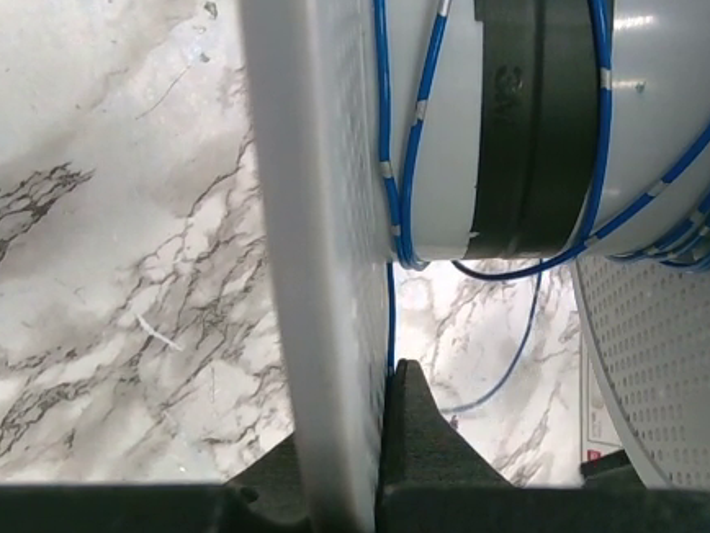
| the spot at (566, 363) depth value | 0.479m |
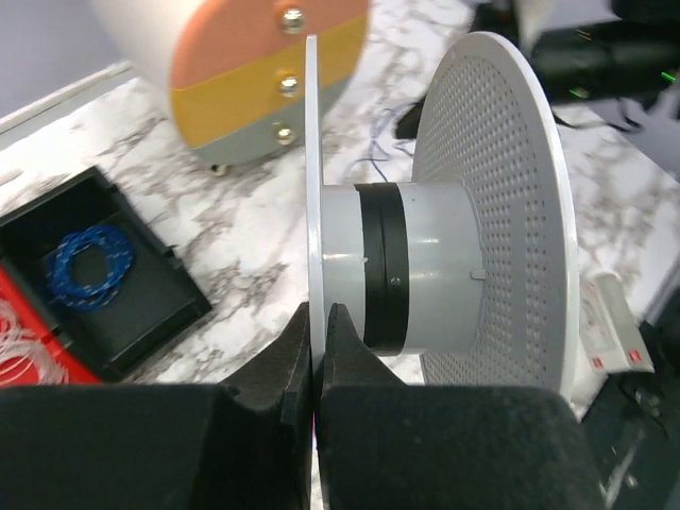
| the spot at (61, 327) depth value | 0.354m |
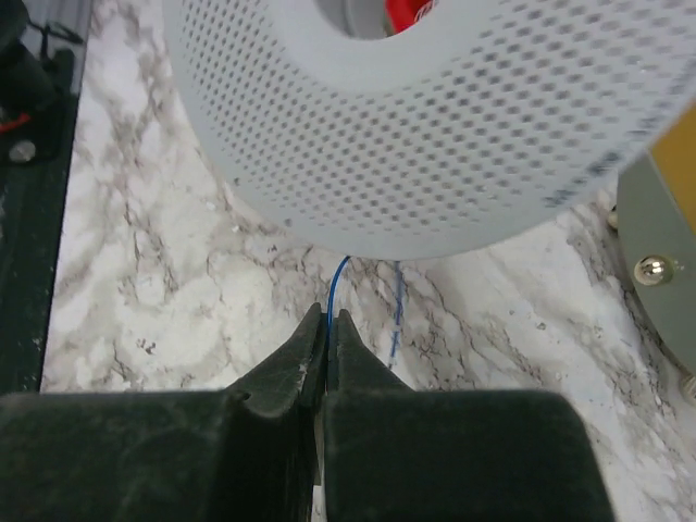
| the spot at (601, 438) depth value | 0.307m |
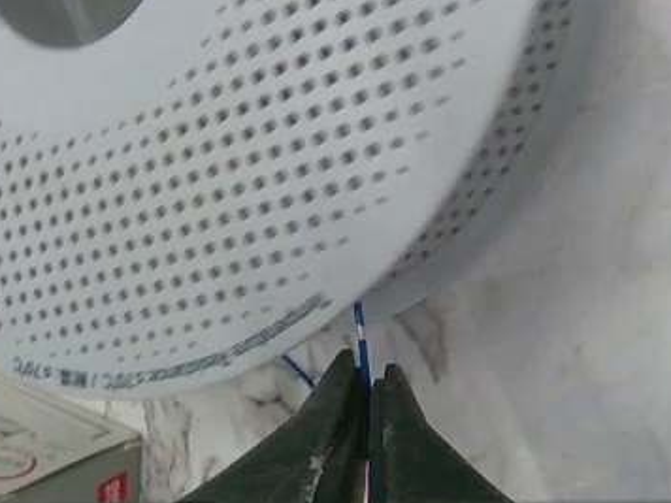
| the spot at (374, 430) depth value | 0.109m |
